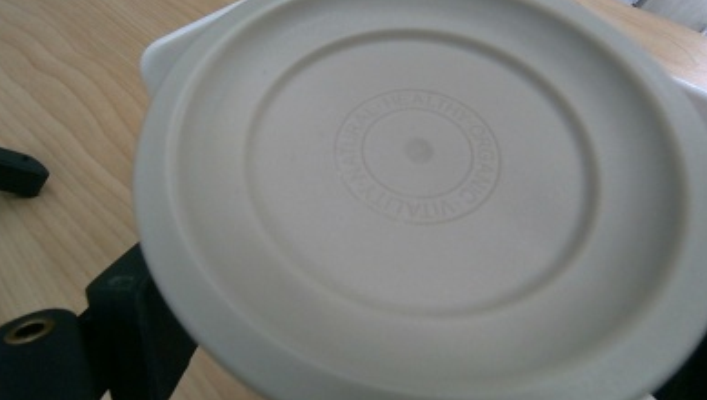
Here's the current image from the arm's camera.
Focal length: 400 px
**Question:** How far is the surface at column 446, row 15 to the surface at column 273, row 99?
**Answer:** Just about 0.044 metres.

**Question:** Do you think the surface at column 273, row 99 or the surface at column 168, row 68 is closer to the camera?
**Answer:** The surface at column 273, row 99 is closer.

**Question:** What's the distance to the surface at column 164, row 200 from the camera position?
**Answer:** 0.066 metres.

